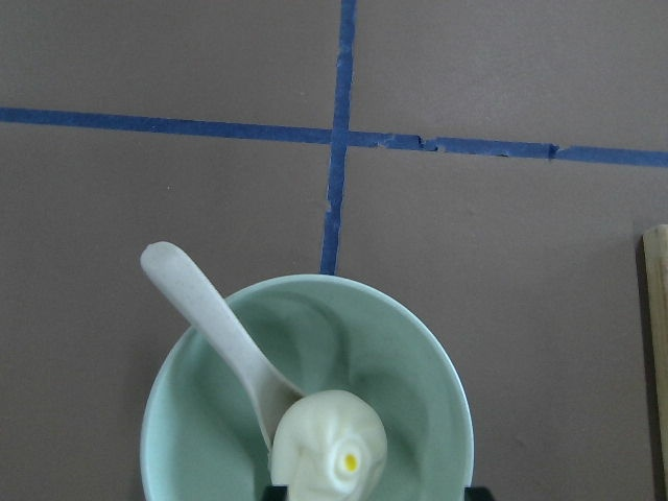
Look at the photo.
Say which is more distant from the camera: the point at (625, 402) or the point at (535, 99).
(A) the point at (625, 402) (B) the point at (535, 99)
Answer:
B
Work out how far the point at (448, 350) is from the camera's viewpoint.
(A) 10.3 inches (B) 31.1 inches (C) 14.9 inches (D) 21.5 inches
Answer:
A
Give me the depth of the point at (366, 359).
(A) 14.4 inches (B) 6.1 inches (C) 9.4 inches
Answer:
C
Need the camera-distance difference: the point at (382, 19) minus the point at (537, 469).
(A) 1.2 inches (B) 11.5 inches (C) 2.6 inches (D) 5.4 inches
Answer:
C
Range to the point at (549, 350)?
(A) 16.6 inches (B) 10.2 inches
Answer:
B
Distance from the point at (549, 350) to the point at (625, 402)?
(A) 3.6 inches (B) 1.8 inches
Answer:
B
